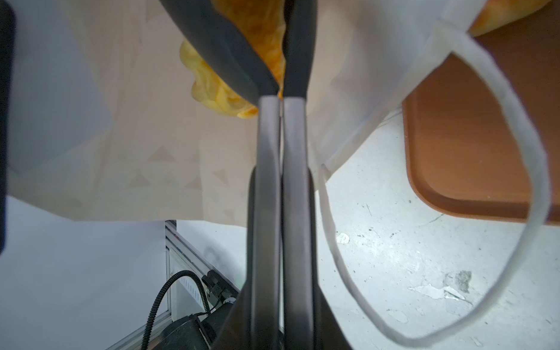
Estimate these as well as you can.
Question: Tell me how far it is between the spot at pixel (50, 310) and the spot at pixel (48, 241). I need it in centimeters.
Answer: 14.6 centimeters.

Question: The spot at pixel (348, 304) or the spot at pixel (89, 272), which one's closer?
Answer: The spot at pixel (348, 304).

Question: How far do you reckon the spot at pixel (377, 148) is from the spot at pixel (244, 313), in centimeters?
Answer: 18.2 centimeters.

